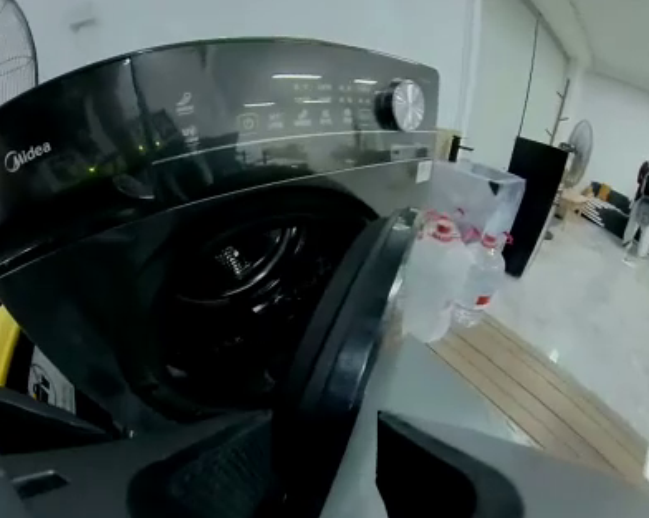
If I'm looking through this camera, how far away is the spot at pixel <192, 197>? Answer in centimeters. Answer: Its depth is about 20.6 centimeters.
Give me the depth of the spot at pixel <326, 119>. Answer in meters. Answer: Estimated at 0.243 meters.
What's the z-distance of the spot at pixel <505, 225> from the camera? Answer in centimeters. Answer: Estimated at 136.9 centimeters.
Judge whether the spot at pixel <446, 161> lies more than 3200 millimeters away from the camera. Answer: No
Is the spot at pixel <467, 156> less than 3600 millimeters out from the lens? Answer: Yes
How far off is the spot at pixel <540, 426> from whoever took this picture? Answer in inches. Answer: I'd say 26.3 inches.
